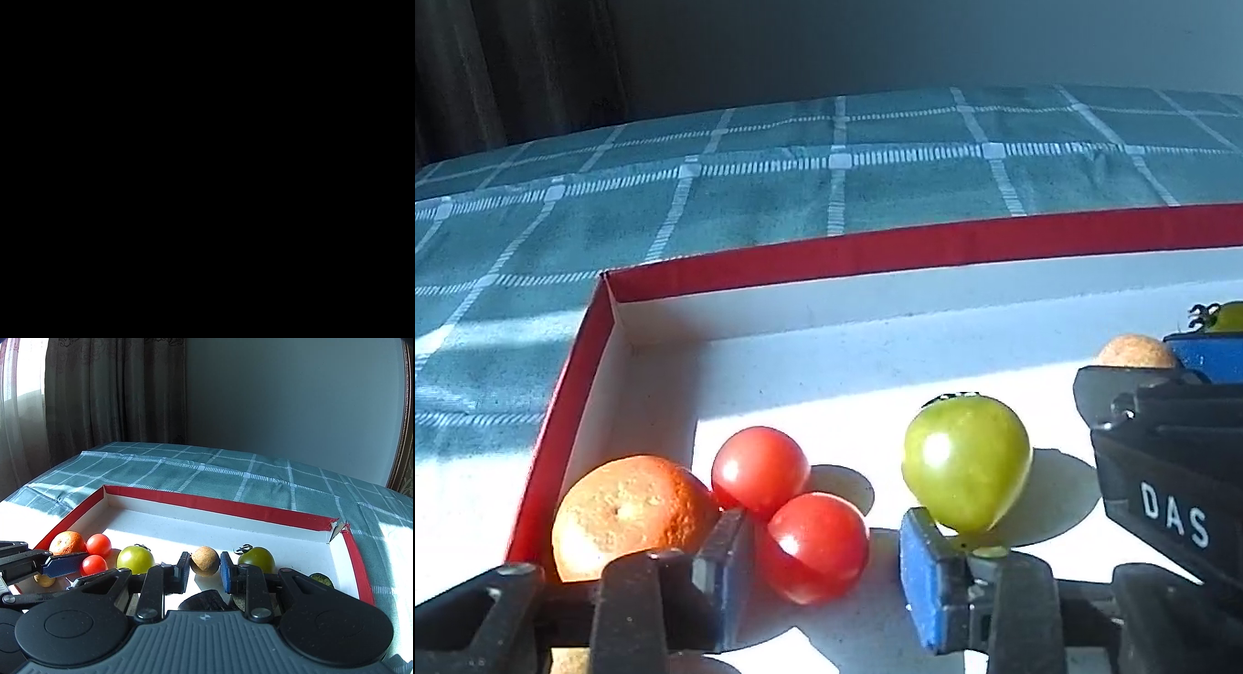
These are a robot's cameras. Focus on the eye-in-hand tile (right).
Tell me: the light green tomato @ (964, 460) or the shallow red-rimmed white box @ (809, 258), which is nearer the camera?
The light green tomato.
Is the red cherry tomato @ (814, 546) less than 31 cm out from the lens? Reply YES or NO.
YES.
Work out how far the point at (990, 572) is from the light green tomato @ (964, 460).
About 6.2 cm.
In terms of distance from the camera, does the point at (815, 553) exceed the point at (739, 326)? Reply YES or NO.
NO.
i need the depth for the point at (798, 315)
About 25.1 cm.
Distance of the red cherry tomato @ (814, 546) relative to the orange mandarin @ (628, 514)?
About 4.3 cm.
